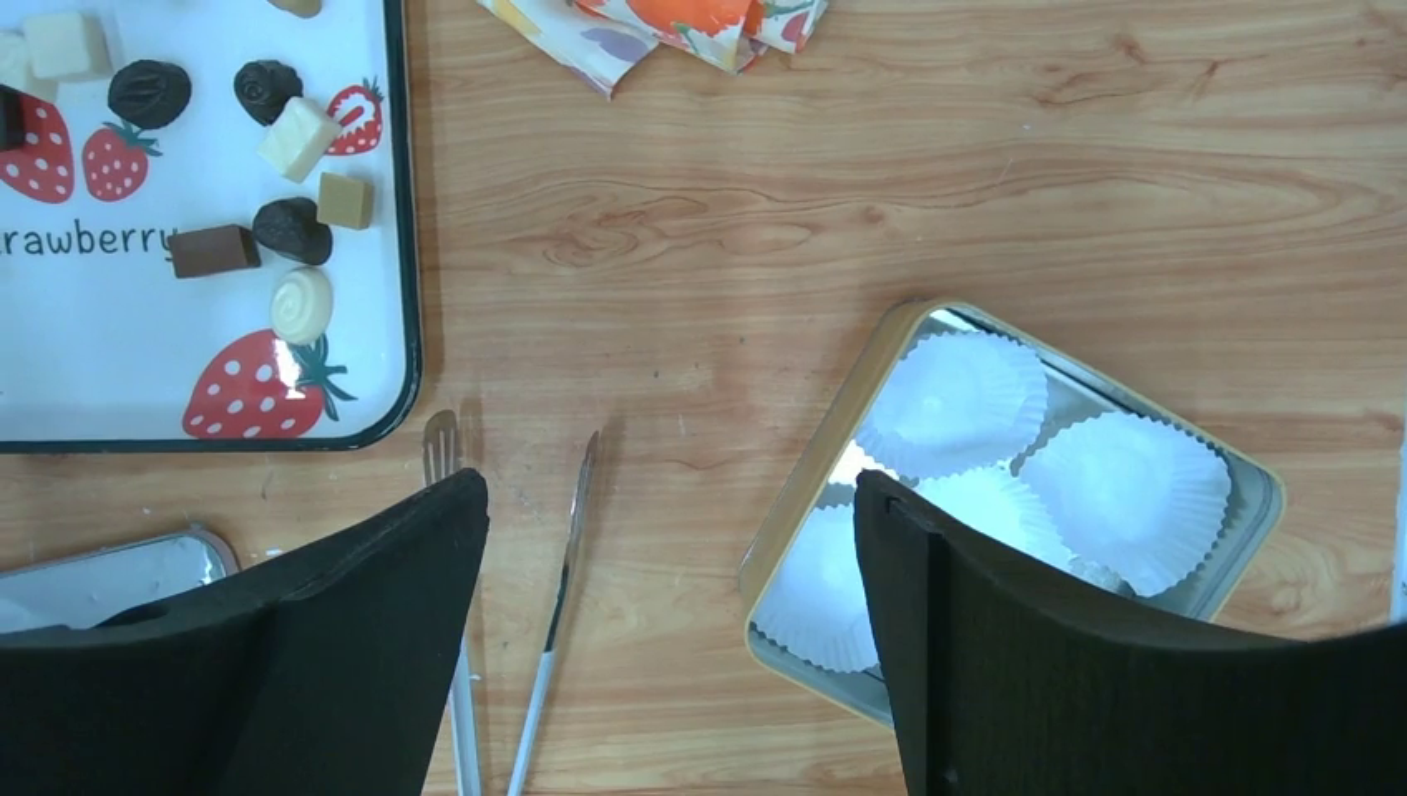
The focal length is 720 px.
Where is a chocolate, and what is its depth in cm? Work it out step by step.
Location: (218, 249)
Endpoints: (172, 258), (254, 244)
Size in pixels = √((254 - 172)² + (258 - 244)²) = 83 px
Real size ≈ 4.1 cm
Depth = focal length × real size / size in pixels = 720 × 4.1 / 83 = 35.6 cm
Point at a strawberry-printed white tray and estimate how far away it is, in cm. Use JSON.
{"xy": [148, 365], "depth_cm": 36.0}
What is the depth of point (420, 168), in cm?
34.6
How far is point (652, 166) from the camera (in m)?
0.344
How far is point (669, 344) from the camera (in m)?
0.356
